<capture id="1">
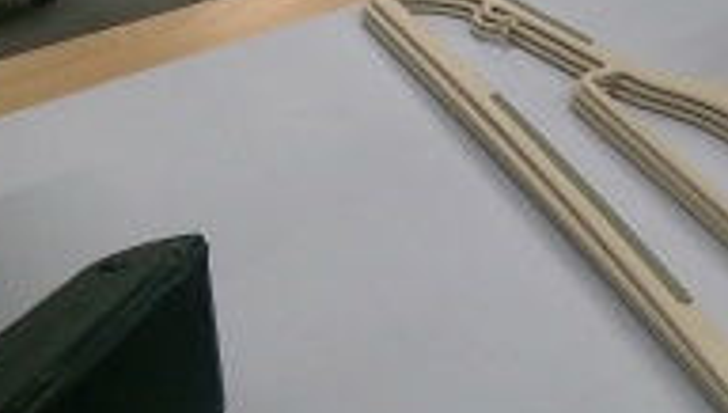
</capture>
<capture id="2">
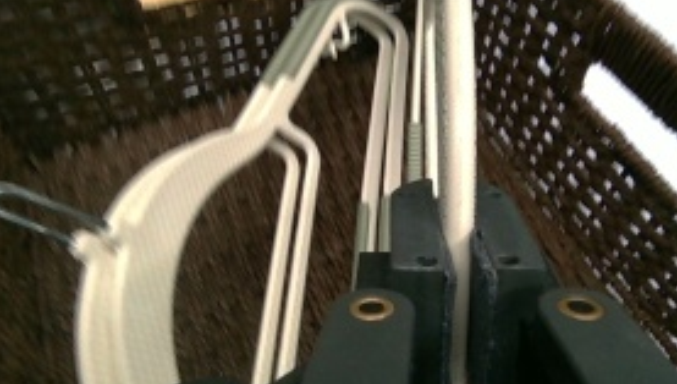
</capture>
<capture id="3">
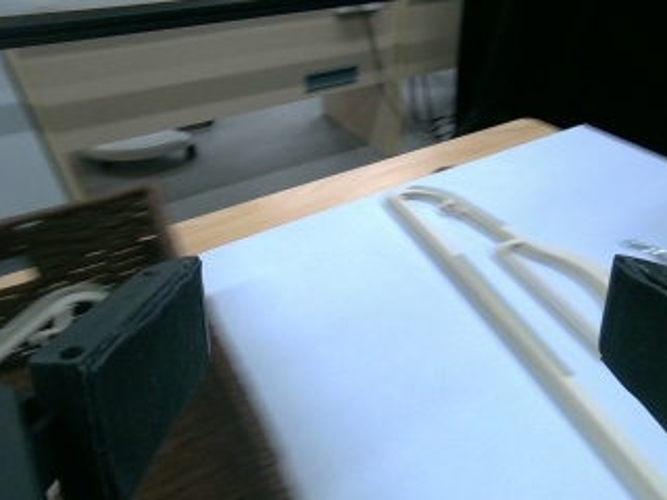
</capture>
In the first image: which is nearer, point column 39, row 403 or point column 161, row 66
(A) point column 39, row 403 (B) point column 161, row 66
A
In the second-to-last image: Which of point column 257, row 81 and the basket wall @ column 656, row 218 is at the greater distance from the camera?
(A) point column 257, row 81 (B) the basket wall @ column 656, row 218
A
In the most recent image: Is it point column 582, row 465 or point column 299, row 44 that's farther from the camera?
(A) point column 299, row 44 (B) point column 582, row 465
A
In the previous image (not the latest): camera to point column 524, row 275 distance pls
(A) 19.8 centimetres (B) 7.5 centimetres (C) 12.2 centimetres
B
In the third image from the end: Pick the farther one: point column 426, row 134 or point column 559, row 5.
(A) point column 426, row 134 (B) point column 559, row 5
B
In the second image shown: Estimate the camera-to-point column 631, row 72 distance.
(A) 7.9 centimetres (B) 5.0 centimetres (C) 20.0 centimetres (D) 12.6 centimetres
C
